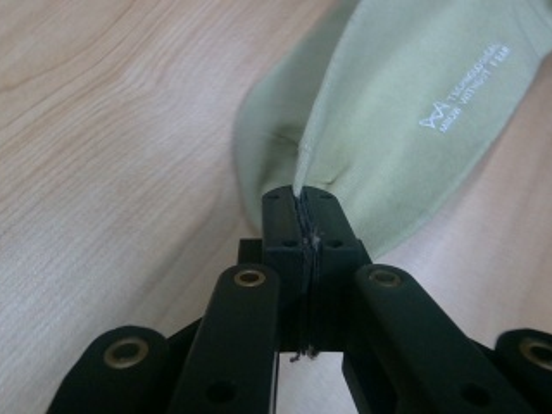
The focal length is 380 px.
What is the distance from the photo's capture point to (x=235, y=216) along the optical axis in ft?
0.459

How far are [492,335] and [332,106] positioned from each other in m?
0.104

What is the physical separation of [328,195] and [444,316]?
0.046m

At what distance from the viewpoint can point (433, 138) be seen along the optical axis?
15.3cm

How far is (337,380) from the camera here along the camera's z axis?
12.9 centimetres

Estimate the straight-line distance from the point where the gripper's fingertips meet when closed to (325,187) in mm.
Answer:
23

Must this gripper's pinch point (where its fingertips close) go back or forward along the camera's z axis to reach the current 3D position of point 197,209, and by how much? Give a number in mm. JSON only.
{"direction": "forward", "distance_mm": 25}

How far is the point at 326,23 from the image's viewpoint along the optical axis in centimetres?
17.4

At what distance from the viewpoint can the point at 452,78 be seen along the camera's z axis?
168 mm

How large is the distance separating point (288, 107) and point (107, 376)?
110 mm

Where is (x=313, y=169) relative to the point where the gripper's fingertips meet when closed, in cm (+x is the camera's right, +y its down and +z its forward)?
(0.7, -2.0, 1.2)

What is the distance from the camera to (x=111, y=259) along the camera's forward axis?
0.422 ft

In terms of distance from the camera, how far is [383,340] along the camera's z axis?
0.062 metres

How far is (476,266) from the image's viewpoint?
150 millimetres

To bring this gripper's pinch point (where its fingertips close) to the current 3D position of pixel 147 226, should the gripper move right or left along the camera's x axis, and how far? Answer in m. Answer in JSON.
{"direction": "left", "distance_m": 0.052}

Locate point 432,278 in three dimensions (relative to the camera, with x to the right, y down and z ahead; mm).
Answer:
(60, 27, 146)

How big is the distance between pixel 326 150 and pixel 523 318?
0.330 ft

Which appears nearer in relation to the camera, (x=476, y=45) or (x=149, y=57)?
(x=149, y=57)

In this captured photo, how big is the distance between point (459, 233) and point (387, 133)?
0.166 feet

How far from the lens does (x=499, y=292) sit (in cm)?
14.8

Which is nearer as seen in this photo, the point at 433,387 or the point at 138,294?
the point at 433,387

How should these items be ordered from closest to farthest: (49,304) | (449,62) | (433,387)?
1. (433,387)
2. (49,304)
3. (449,62)

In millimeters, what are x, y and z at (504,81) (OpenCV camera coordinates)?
(105, -58, 176)

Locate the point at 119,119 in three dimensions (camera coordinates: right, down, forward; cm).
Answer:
(-6.2, -3.4, 14.5)

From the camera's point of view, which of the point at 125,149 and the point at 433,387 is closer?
the point at 433,387

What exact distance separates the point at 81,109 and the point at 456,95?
6.17 inches

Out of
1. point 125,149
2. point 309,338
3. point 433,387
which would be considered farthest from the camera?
point 125,149
